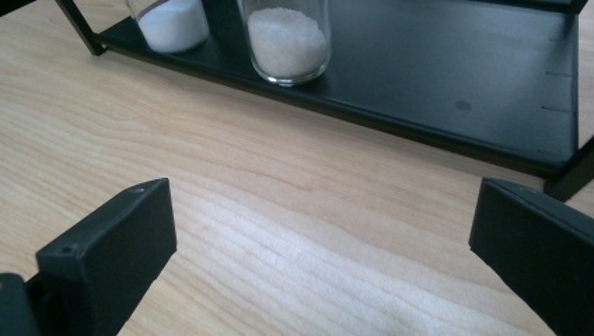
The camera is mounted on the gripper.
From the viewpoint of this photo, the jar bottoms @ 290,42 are 0.193m away.
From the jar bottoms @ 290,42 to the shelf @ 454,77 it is 0.118m.
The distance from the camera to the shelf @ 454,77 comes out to 0.213m.
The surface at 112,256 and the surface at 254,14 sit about 0.165m from each other.
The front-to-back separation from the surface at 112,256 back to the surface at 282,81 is 0.154m.
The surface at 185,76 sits 0.264m from the camera.
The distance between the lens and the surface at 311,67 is 0.211m.
